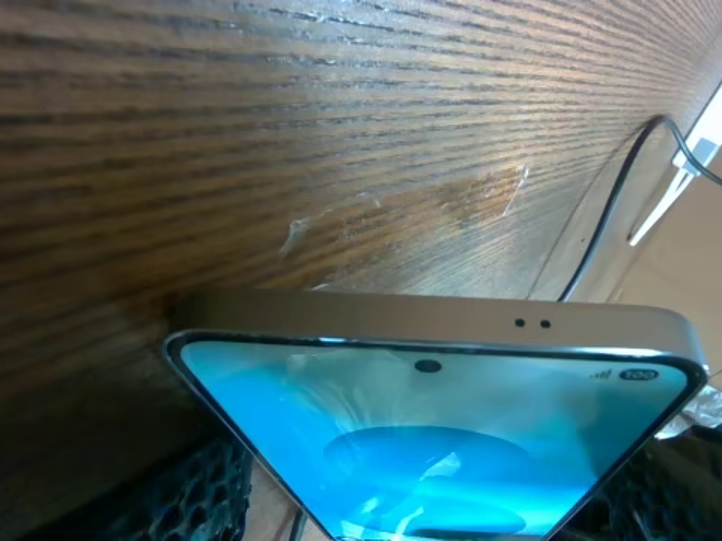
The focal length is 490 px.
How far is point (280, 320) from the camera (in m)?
0.064
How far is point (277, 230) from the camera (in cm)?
7.6
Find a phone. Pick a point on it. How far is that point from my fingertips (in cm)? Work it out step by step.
Where the fingertips would meet: at (428, 444), depth ~ 9.5 cm
Phone: at (439, 415), depth ~ 7.9 cm
Forward = object depth - fingertip depth = 7.9 - 9.5 = -1.6 cm
Right of the fingertips ~ 0.2 cm
Down from the fingertips ~ -1.1 cm
Straight-line distance = sqrt(forward**2 + right**2 + down**2) = sqrt((-1.6)**2 + 0.2**2 + (-1.1)**2) = 2.0 cm
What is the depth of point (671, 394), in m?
0.069
